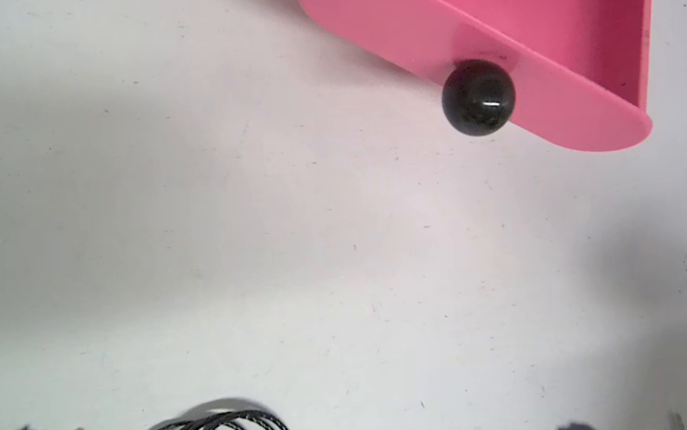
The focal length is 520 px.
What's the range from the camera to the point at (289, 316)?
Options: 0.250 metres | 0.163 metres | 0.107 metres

0.250 metres

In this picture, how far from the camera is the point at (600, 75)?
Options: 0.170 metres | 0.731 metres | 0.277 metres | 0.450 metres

0.277 metres

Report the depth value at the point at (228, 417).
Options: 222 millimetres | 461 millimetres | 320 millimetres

222 millimetres

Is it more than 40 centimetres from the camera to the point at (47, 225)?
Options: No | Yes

No

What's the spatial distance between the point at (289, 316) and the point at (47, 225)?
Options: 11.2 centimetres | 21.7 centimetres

11.2 centimetres

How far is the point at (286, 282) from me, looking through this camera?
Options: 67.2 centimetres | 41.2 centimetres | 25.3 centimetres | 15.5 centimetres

25.3 centimetres

